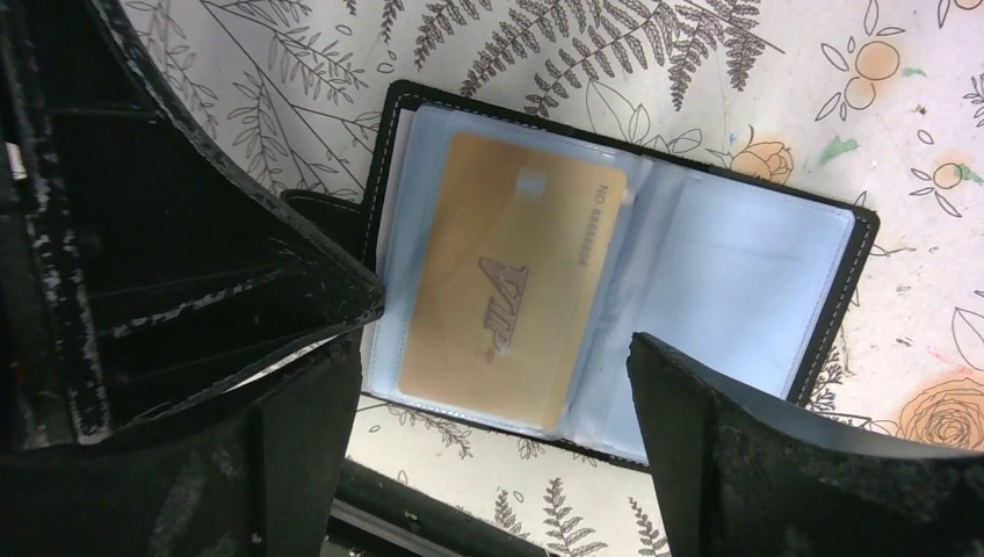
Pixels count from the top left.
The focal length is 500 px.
Length of the thin credit card, in cm?
The estimate for the length of the thin credit card is 8.6 cm.

Width of the thin credit card please. Give it in cm.
The thin credit card measures 5.4 cm across.

camera to the flowery table cover distance pls
Give it in cm.
The camera is separated from the flowery table cover by 15.2 cm.

